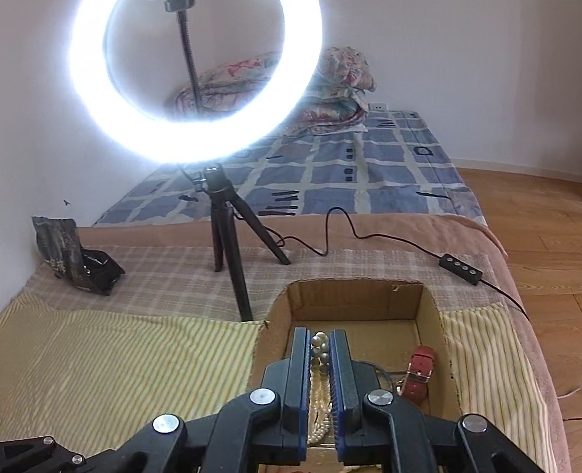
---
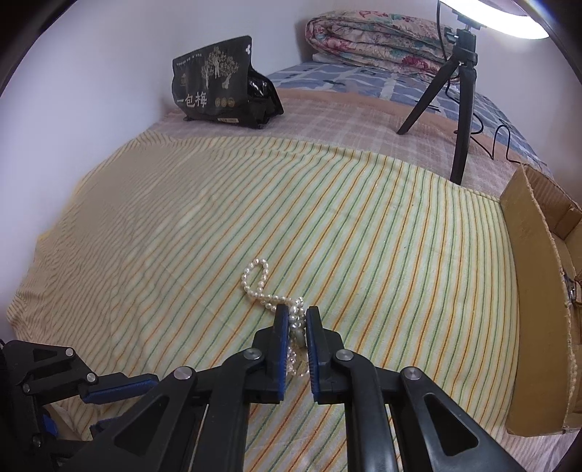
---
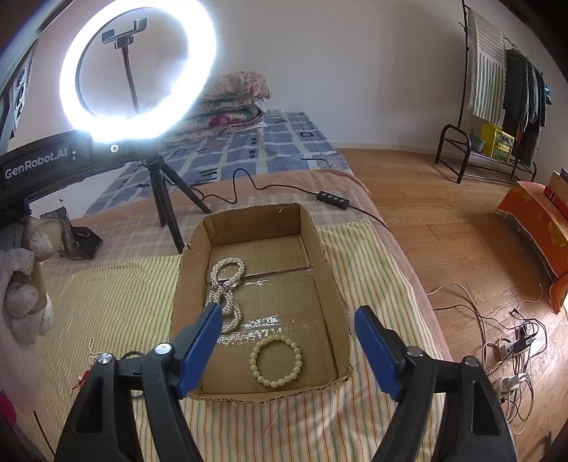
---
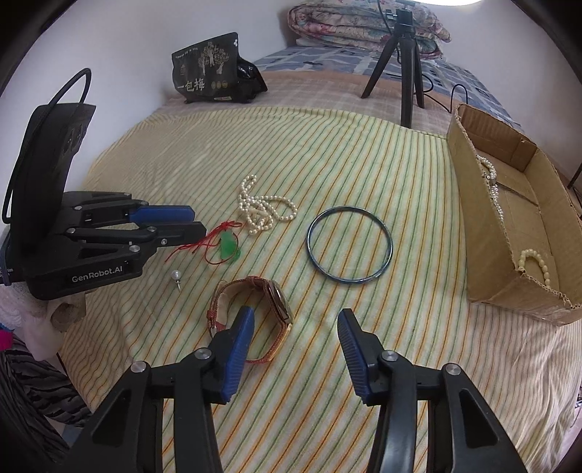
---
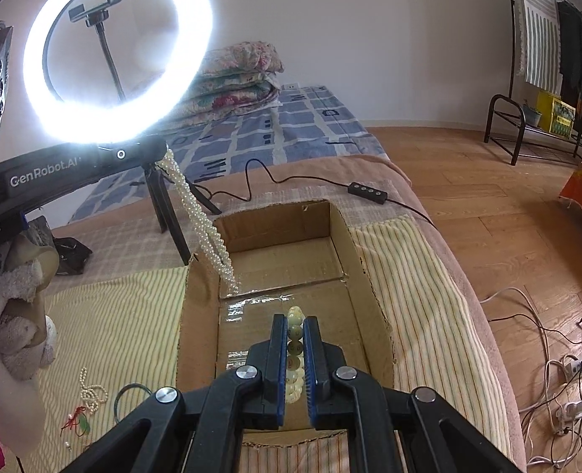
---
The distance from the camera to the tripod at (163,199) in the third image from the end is 12.8 inches.
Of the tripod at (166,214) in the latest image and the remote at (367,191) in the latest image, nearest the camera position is the tripod.
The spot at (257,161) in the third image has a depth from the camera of 26.5 inches.
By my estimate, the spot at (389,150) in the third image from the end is 60.9 inches from the camera.
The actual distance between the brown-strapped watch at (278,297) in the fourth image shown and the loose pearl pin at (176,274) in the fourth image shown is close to 3.9 inches.
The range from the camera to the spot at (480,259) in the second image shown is 5.6 inches.
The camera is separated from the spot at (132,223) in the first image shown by 27.8 inches.
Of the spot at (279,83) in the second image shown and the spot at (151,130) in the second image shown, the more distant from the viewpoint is the spot at (279,83) in the second image shown.
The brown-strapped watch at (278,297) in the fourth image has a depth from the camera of 5.4 inches.
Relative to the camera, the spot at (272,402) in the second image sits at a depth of 2.6 inches.
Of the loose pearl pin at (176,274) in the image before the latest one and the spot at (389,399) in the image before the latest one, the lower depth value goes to the spot at (389,399) in the image before the latest one.
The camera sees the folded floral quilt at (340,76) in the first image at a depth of 36.0 inches.
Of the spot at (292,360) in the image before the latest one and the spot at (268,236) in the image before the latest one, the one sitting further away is the spot at (268,236) in the image before the latest one.
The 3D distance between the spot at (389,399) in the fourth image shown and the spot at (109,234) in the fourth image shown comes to 6.4 inches.
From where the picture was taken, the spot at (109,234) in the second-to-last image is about 4.1 inches away.
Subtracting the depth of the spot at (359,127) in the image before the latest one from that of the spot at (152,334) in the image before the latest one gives -3.9 inches.
